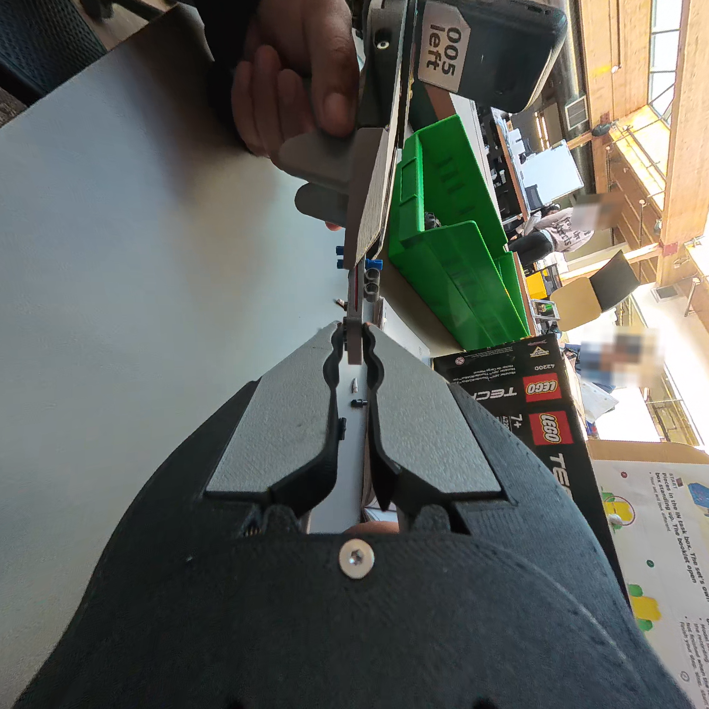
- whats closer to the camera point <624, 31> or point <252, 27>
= point <252, 27>
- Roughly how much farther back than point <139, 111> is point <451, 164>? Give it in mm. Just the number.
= 280
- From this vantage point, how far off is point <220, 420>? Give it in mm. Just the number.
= 82
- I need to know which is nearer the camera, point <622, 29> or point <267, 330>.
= point <267, 330>
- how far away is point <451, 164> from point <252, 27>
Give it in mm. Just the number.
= 339
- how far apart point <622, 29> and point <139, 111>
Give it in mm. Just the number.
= 7987
